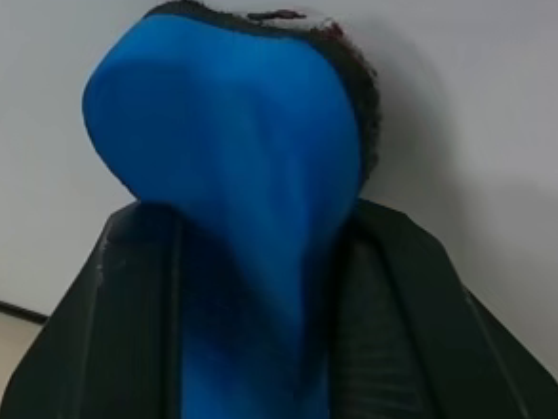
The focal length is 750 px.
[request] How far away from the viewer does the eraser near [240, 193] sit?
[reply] approximately 8.2 cm
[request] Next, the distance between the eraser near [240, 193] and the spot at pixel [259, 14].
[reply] approximately 2.5 cm
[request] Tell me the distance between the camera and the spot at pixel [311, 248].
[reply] approximately 8.3 cm
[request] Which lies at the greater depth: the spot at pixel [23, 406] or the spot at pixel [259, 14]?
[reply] the spot at pixel [259, 14]
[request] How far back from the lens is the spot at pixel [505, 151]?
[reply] approximately 9.9 cm
